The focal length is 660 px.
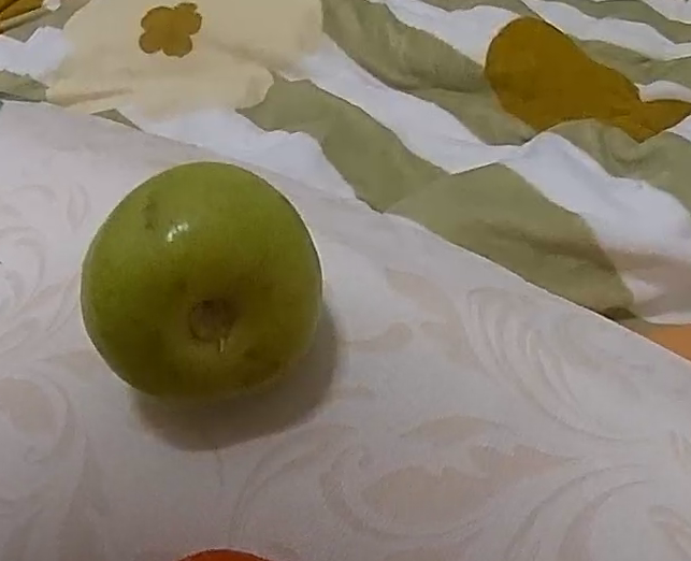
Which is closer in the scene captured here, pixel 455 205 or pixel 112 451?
pixel 112 451

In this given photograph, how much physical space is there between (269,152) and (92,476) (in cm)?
36.9

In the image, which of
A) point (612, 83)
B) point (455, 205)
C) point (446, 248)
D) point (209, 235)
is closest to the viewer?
point (209, 235)

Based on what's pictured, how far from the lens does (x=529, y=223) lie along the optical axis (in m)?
0.367

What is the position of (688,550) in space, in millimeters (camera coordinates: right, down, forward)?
(77, 55, 123)

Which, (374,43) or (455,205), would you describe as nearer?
(455,205)

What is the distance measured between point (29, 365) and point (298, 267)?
8.5cm

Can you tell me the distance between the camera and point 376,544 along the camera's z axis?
0.129m

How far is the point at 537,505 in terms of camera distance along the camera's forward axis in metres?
0.133

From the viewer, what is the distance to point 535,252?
1.187ft

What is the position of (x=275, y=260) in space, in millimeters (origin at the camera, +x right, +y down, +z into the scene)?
(-14, -4, 131)

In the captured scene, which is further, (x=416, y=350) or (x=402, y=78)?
(x=402, y=78)

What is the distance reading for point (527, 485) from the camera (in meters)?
0.136

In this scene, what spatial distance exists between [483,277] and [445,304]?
0.020 meters

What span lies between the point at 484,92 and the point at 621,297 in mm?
237

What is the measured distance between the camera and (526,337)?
0.163 meters

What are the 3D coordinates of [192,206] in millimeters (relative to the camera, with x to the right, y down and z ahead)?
(-30, -16, 129)

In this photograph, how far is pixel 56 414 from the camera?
15.4 cm

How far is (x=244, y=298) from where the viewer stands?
0.422ft

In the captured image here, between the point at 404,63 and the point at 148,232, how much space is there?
0.473m

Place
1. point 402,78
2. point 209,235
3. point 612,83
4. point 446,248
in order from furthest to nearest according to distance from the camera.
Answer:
point 402,78, point 612,83, point 446,248, point 209,235

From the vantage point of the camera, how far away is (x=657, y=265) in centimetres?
36.6

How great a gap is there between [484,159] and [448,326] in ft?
1.138
